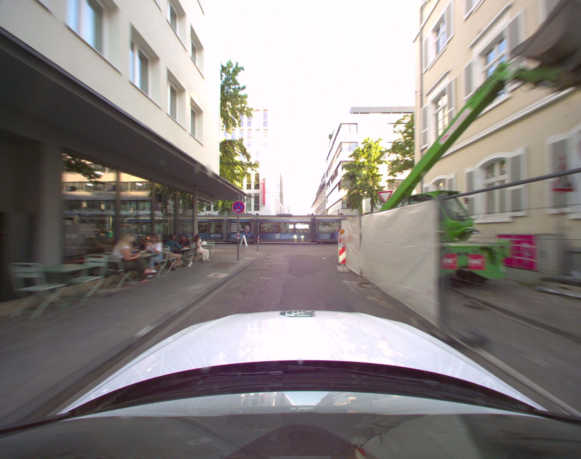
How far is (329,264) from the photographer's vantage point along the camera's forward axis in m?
9.94

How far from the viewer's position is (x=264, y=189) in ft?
113

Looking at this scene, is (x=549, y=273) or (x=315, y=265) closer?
(x=549, y=273)

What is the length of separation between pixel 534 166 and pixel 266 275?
8.61 meters

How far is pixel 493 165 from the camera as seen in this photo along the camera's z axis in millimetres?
7866

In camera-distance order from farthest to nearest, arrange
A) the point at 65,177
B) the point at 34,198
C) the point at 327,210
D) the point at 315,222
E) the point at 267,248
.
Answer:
the point at 327,210 > the point at 315,222 > the point at 267,248 > the point at 65,177 > the point at 34,198

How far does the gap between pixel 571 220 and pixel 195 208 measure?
12.5 metres

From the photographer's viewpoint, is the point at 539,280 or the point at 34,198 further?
the point at 539,280

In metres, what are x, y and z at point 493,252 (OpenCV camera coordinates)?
(5.07, 0.62, 5.55)

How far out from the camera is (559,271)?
17.7 ft

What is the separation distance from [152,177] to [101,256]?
2.87 m

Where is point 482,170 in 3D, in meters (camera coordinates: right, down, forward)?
(7.01, -2.13, 8.11)

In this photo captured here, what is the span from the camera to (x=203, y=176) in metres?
8.19

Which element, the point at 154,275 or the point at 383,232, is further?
the point at 154,275

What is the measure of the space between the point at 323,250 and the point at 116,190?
1370 cm

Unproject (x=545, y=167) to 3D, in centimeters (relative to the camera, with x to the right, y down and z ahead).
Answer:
(676, -162, 585)

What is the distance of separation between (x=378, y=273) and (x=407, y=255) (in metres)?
1.37

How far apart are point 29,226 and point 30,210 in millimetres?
340

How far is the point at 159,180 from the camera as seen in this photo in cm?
761

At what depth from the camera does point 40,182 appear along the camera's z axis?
4.22m

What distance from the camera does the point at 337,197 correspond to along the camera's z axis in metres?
39.3

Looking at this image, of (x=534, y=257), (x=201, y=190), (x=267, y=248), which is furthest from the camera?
(x=267, y=248)

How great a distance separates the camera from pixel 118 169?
5.91 m
